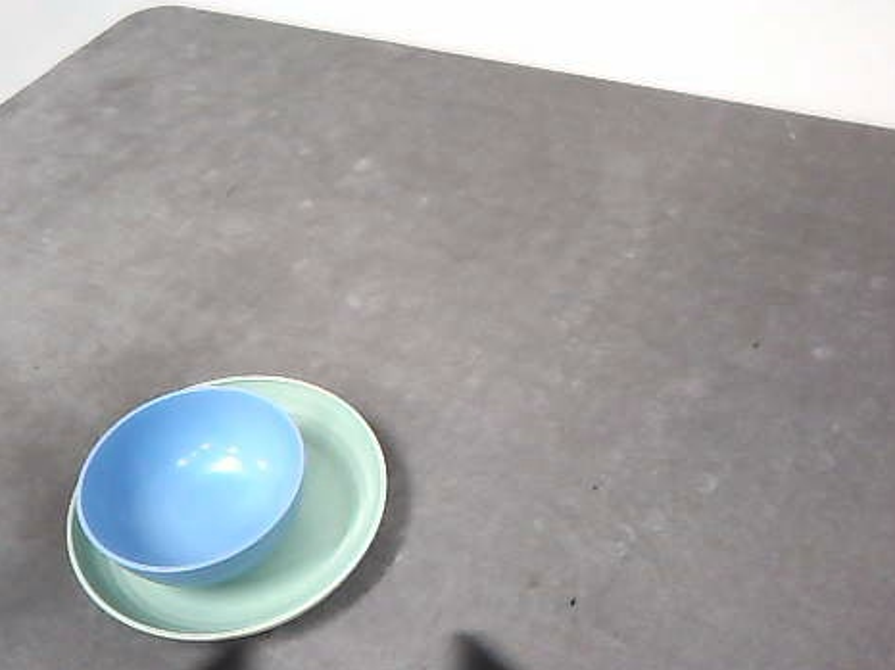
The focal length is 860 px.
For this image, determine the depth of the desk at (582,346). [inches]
About 23.9 in.
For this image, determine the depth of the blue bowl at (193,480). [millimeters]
About 557 mm.
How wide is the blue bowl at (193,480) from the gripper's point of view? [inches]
About 5.1 in.
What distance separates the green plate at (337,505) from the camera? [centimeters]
About 54.0 cm.
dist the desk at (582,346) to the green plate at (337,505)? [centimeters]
About 21.4 cm.
